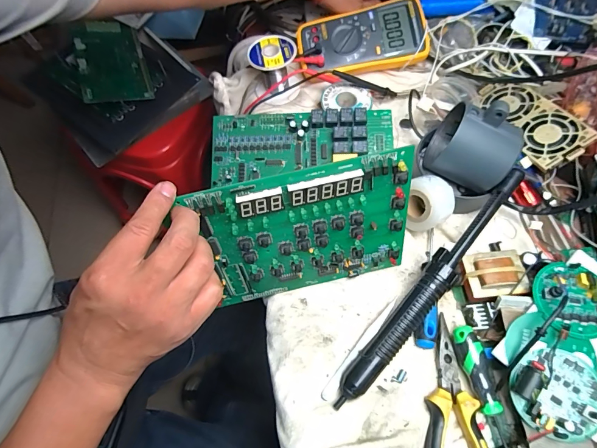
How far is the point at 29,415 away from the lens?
244mm

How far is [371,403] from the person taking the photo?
34.0cm

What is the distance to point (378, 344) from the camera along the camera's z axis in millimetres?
340

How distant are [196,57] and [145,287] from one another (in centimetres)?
78.2

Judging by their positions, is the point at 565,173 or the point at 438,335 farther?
the point at 565,173

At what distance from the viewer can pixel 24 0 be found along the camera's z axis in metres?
0.245

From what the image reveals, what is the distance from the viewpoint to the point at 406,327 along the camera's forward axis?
344mm

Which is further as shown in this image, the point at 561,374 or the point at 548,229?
the point at 548,229

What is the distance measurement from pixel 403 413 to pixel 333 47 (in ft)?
1.502

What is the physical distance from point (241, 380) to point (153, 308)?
0.498 metres

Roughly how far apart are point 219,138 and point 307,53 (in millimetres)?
178

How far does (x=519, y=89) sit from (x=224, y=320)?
1.821 feet

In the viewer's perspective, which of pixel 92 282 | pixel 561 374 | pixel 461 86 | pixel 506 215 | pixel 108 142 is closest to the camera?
pixel 92 282

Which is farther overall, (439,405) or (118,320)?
(439,405)

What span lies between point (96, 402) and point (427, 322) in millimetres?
299

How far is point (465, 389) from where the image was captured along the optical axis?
33.6cm

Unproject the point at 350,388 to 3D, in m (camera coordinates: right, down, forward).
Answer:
(0.050, 0.156, 0.333)

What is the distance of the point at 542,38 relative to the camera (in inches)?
18.19

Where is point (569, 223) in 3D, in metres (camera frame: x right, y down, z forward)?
(0.328, -0.001, 0.425)

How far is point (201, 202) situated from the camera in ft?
0.943

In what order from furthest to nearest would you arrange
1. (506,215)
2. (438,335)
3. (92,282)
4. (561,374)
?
(506,215) > (438,335) > (561,374) > (92,282)

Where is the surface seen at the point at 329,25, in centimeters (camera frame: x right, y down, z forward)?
(4.3, -27.9, 49.2)

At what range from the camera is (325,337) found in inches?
14.52
